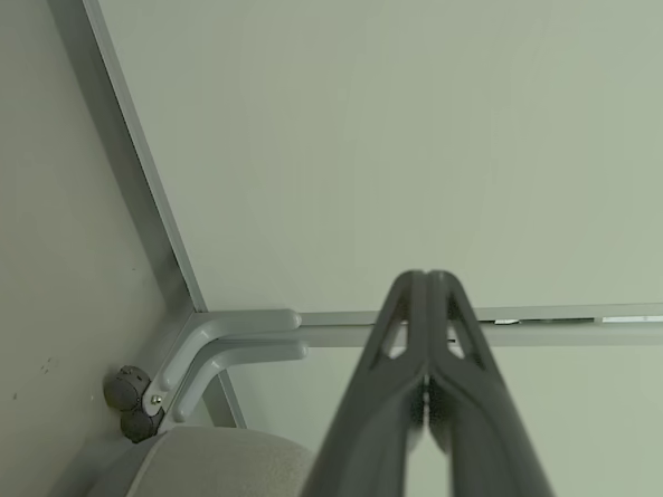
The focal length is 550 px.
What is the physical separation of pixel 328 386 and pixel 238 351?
17.7cm

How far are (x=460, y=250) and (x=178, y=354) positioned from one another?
46.8 cm

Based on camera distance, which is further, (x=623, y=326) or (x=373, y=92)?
(x=623, y=326)

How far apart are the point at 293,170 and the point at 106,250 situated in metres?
0.299

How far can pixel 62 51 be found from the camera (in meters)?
0.768

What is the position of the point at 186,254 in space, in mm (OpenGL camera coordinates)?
(-224, -8, -906)

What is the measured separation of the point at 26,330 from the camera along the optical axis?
691mm

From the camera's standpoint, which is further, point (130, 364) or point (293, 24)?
point (130, 364)

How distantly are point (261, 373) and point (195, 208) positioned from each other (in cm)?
34.9

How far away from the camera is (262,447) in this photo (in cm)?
71.8

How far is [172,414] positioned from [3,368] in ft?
0.950

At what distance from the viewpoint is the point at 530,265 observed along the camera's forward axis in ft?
2.642

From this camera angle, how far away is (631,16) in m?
0.592

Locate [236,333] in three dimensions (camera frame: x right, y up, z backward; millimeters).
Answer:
(-155, -143, -954)

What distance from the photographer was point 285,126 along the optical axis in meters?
0.755

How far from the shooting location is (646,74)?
0.621 metres

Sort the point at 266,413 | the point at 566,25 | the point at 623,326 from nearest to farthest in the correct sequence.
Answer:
1. the point at 566,25
2. the point at 623,326
3. the point at 266,413

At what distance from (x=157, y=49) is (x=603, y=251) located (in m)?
0.676

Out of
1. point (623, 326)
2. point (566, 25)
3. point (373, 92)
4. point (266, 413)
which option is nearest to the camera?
point (566, 25)

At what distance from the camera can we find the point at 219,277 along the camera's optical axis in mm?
922

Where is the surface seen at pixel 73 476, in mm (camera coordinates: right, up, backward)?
(-333, -298, -751)

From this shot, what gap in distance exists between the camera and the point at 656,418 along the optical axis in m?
0.930

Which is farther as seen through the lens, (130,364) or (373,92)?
(130,364)
